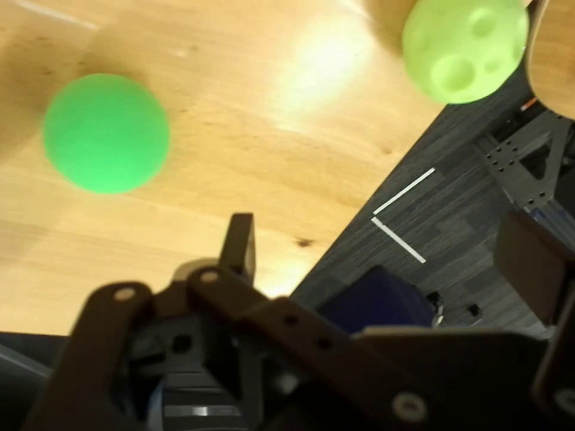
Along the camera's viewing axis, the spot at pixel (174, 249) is 0.342 metres out.
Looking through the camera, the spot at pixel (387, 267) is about 1.695 metres away.
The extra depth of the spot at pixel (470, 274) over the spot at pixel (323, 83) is 1.552 metres.
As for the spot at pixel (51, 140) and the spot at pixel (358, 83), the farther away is the spot at pixel (358, 83).
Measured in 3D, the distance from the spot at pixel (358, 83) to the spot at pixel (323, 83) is 0.024 metres.
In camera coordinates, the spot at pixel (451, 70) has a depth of 0.246 metres.
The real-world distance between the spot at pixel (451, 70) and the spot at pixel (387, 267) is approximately 1.506 metres.
